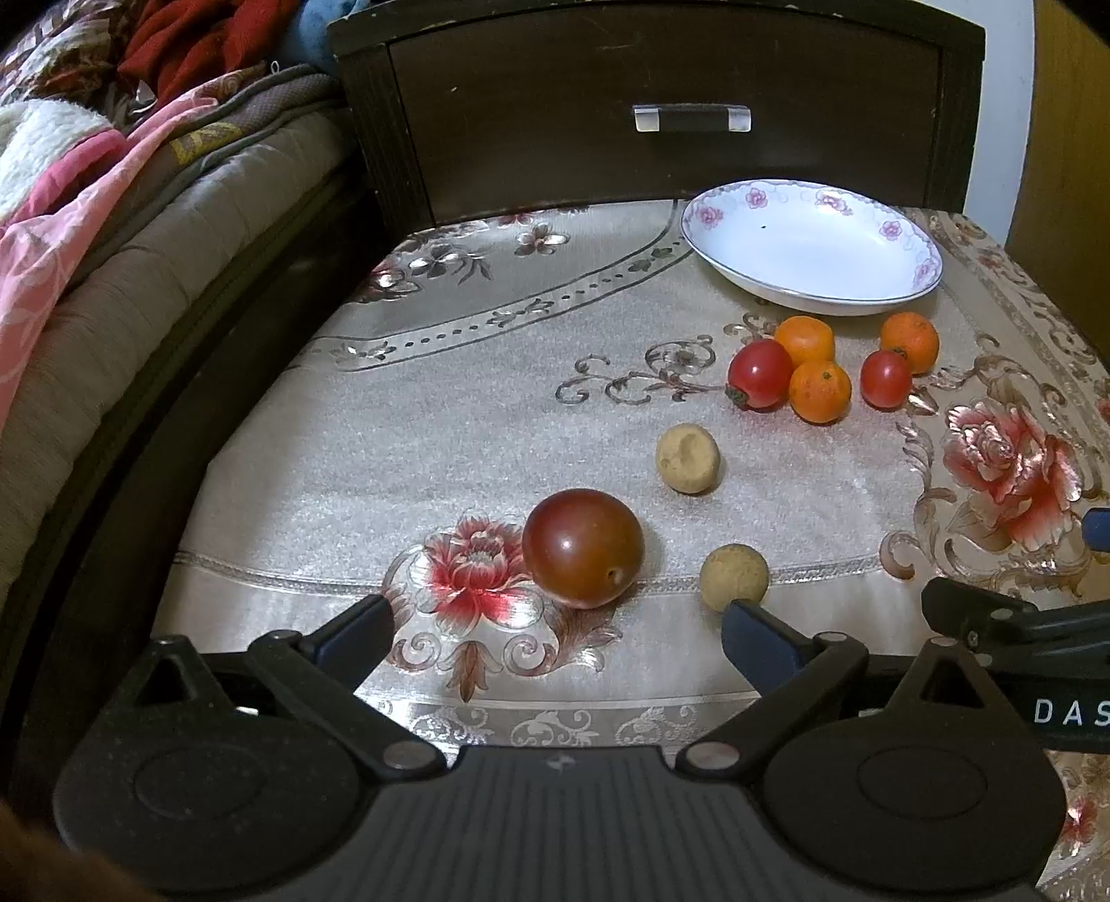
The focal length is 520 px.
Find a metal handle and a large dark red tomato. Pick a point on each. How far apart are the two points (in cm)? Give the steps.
Metal handle: pixel (653, 117), depth ~ 31.0 cm
Large dark red tomato: pixel (583, 543), depth ~ 16.6 cm
Gap in the image plane ~ 29.7 cm
Depth gap = 31.0 - 16.6 = 14.4 cm
Total distance = sqrt(gap in the image plane**2 + depth gap**2) = sqrt(29.7**2 + 14.4**2) = 33.0 cm
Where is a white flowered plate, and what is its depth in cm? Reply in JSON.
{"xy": [803, 245], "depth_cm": 31.8}
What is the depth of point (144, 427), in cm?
19.5
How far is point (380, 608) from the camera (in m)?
0.129
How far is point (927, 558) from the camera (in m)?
0.172
